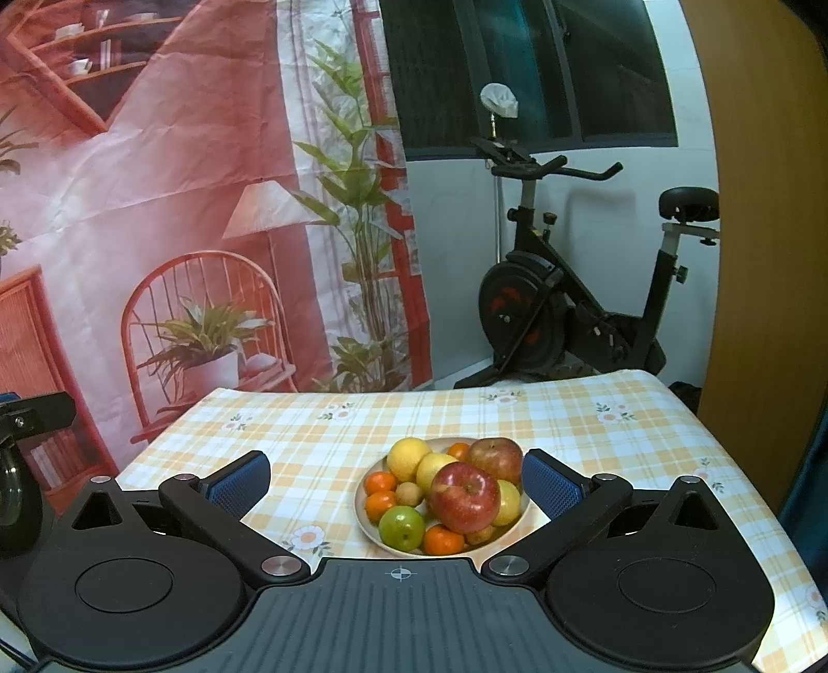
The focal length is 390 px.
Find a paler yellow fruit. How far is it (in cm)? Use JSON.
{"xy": [407, 452], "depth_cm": 42.7}
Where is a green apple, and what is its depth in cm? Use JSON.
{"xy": [401, 524], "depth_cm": 33.6}
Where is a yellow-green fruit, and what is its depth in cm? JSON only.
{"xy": [510, 496], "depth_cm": 34.4}
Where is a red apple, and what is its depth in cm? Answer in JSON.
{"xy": [464, 498], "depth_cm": 31.1}
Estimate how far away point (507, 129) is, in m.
1.570
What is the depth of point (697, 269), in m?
1.005
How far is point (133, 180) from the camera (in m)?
0.600
